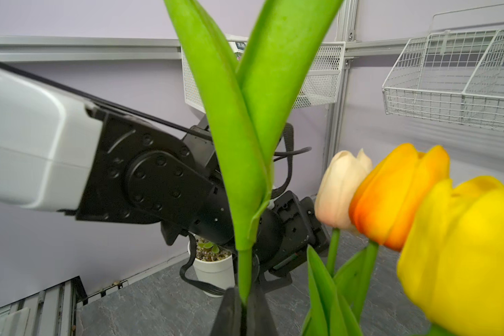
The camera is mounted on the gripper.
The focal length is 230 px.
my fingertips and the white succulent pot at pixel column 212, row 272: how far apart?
about 29.5 cm
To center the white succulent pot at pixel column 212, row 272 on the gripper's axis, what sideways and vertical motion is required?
4.7 cm to the left, 21.2 cm down
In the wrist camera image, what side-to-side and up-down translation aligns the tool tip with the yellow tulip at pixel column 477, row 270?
6.2 cm to the right, 3.9 cm up
